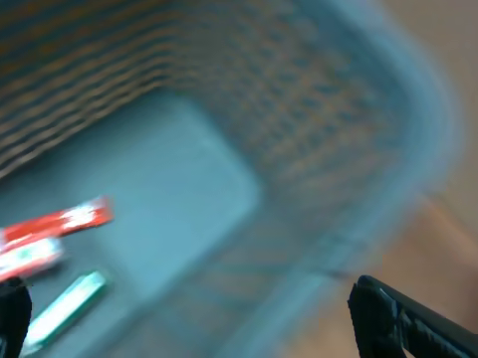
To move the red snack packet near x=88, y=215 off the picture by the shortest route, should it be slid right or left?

left

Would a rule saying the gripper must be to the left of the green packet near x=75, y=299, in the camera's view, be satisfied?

no

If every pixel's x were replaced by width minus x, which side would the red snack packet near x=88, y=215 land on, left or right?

right

